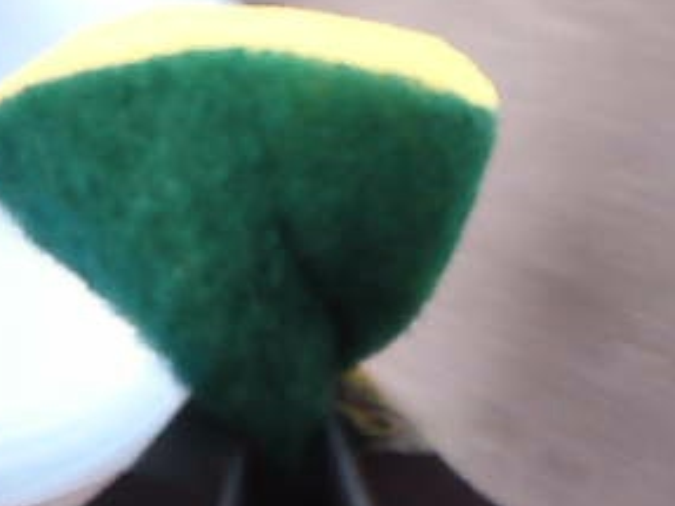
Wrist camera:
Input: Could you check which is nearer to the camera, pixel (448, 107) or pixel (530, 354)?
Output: pixel (448, 107)
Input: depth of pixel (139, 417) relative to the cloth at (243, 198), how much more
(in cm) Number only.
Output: 23.5
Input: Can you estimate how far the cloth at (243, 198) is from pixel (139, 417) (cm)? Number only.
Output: 24.8
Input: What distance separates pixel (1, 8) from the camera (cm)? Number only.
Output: 38.1
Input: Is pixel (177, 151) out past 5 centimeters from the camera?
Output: yes
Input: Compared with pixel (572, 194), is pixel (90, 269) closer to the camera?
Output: yes
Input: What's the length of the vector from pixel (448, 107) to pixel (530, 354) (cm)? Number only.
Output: 26.6
